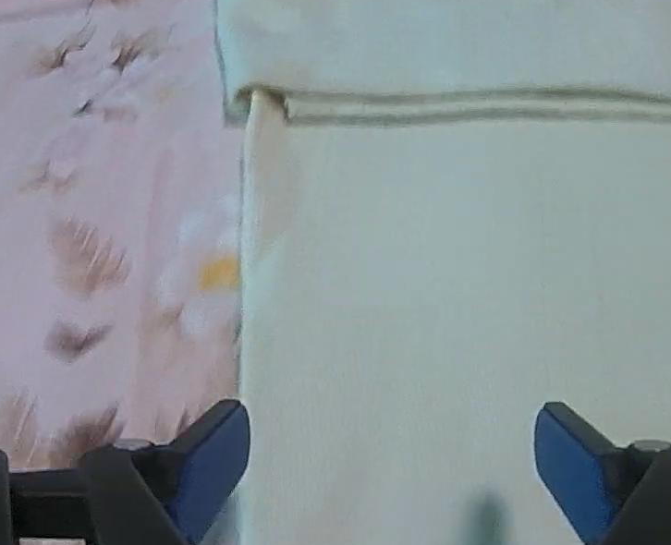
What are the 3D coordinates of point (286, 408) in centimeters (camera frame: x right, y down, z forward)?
(-1.5, 4.1, 20.4)

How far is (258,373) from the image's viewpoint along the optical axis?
0.695ft

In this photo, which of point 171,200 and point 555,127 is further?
point 555,127

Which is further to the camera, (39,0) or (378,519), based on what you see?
(39,0)

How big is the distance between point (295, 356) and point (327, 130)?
0.125 m

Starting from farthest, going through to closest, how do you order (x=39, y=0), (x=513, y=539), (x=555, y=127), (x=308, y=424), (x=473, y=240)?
(x=39, y=0) → (x=555, y=127) → (x=473, y=240) → (x=308, y=424) → (x=513, y=539)

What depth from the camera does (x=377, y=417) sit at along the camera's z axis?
0.667 ft

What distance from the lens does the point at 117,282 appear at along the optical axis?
0.238 meters

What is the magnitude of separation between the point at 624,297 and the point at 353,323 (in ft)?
0.328

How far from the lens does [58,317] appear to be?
0.735 feet

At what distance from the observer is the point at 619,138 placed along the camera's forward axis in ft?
0.998

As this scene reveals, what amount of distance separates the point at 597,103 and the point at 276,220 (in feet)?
0.579

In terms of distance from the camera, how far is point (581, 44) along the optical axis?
362 millimetres

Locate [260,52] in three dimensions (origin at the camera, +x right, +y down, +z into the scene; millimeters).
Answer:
(-41, -115, 348)

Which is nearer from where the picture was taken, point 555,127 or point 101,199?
point 101,199

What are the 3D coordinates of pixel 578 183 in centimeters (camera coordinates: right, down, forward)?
(10.4, -3.8, 28.0)

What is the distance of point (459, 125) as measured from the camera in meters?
0.309

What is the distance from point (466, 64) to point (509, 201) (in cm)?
10.7

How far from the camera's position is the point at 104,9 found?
1.301ft

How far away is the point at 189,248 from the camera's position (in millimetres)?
252

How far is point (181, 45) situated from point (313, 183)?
0.146 metres

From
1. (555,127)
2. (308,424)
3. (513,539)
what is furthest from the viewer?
(555,127)

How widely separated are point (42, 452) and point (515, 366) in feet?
0.494
